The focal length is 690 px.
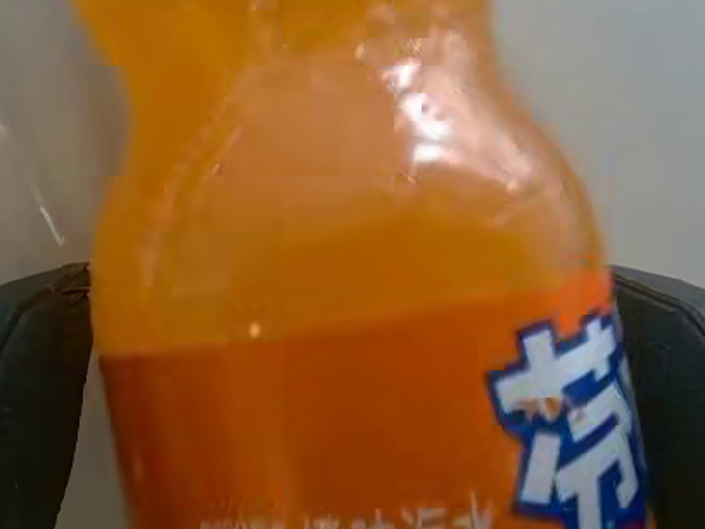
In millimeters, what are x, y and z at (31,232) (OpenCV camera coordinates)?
(-45, -5, 92)

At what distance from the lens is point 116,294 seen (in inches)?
2.60

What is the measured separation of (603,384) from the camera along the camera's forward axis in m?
0.069

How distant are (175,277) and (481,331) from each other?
29 mm

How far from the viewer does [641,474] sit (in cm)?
7.4

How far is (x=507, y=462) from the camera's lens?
6.4 cm

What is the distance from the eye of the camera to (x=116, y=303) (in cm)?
6.6

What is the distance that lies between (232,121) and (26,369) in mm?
33

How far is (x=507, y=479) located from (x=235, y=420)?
0.025 m

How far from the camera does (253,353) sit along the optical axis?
64 millimetres

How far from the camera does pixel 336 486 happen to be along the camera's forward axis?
62mm

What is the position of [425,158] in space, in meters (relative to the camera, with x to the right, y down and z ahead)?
(0.007, -0.010, 0.067)

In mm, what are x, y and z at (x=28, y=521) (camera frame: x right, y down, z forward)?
(-34, 27, 68)

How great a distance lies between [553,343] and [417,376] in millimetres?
14

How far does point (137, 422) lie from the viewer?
2.63 inches

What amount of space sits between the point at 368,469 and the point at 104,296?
31mm

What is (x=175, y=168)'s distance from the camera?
6.7 cm
